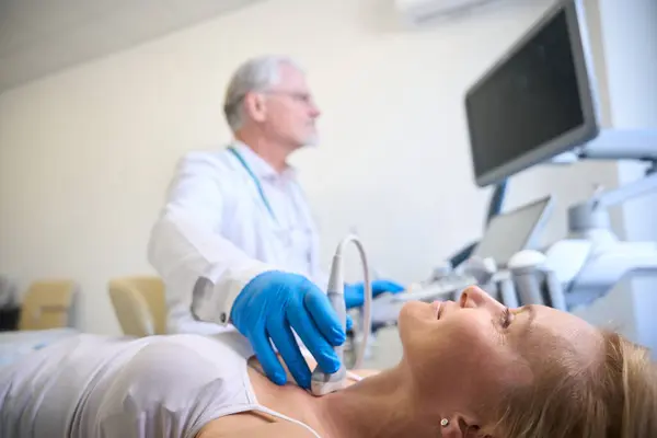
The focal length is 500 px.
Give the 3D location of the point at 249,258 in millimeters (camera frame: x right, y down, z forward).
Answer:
(-140, 70, 887)

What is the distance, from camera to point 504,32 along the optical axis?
1696mm

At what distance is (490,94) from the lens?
124cm

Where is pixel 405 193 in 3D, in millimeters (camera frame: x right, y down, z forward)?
(268, -89, 1752)

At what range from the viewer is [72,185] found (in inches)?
78.7

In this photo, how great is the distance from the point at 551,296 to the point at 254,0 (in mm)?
1574

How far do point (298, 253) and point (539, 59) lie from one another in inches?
29.2

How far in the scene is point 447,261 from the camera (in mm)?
1482

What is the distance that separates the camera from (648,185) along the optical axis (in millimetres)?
1030

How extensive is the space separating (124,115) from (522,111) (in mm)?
1524

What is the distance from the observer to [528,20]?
1.67m

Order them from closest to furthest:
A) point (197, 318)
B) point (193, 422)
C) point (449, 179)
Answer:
1. point (193, 422)
2. point (197, 318)
3. point (449, 179)

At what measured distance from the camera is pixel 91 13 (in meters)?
1.66

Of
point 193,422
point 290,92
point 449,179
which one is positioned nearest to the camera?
point 193,422

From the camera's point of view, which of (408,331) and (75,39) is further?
(75,39)

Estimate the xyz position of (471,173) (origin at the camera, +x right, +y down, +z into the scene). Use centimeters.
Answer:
(48, -15, 170)

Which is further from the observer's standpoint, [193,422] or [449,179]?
[449,179]

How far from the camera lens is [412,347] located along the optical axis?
0.60m

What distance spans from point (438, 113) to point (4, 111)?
1.61m

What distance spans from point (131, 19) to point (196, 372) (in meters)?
1.57

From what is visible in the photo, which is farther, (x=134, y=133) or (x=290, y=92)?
(x=134, y=133)

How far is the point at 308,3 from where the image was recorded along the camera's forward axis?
1893 mm

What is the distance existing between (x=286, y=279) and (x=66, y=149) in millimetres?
1684
